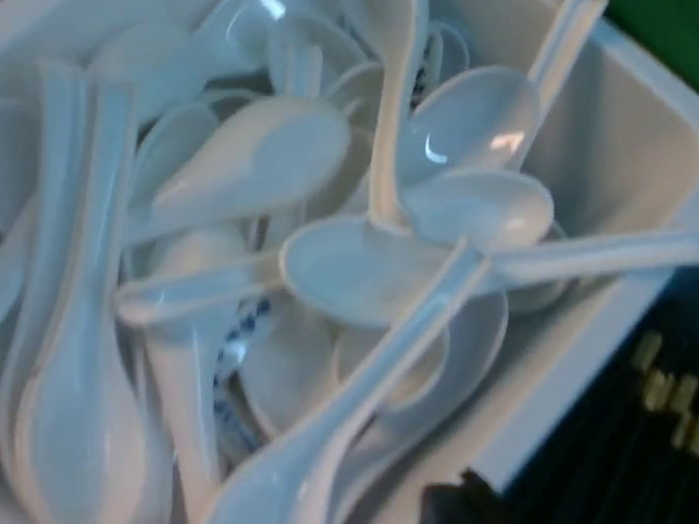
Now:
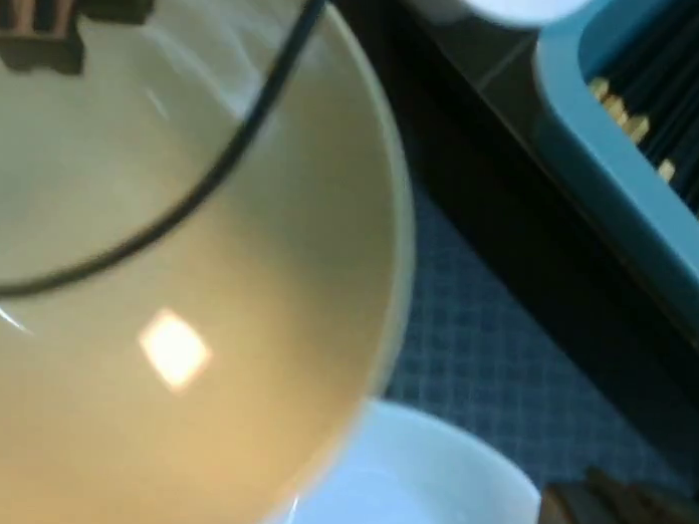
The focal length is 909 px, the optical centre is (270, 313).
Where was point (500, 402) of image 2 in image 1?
out of view
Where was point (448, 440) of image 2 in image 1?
out of view
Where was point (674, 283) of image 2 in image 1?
out of view
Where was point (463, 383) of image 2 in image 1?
out of view
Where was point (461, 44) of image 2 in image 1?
out of view
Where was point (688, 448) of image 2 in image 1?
out of view
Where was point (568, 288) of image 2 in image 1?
out of view
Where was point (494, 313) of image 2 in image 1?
out of view
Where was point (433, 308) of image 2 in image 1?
out of view
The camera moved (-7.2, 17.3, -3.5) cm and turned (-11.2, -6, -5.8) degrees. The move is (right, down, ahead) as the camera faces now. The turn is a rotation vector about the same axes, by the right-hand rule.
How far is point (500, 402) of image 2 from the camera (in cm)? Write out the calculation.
Match in image 1: out of view, so can't triangulate
Estimated depth ≈ 37.1 cm
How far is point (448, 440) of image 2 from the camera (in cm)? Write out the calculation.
Match in image 1: out of view, so can't triangulate
Estimated depth ≈ 35.7 cm
